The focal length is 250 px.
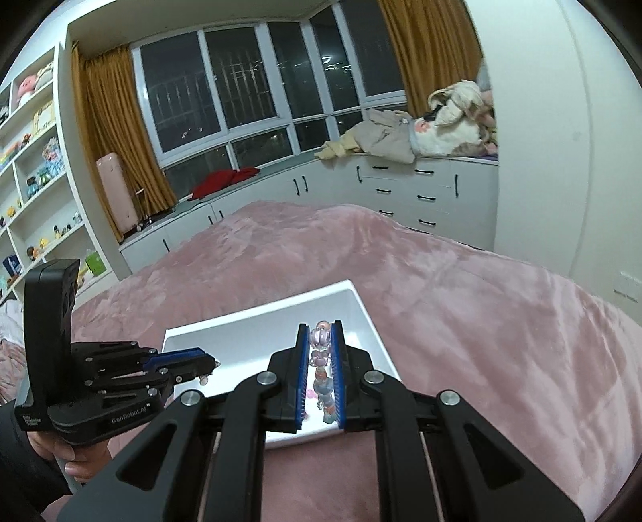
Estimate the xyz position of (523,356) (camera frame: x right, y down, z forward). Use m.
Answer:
(0.273, 0.121, 0.233)

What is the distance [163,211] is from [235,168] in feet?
2.687

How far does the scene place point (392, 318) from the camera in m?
0.382

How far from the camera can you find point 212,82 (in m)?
1.626

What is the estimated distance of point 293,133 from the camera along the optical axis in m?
2.306

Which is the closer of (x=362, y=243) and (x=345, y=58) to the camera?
(x=362, y=243)

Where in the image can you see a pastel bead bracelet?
(320, 357)

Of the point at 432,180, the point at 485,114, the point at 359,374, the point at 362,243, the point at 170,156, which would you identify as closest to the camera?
the point at 359,374

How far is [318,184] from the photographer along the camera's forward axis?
6.421ft

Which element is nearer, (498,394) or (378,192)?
(498,394)

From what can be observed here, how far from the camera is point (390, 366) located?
0.752 feet

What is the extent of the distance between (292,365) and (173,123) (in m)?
2.333

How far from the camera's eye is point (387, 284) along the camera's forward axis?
44.6 centimetres

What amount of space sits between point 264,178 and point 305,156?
64.6cm

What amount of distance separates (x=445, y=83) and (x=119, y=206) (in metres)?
2.430

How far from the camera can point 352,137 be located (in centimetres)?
160.6

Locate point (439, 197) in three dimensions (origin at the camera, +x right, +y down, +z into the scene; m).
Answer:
(0.717, -0.416, 1.329)

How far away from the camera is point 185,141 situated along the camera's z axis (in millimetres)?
1711
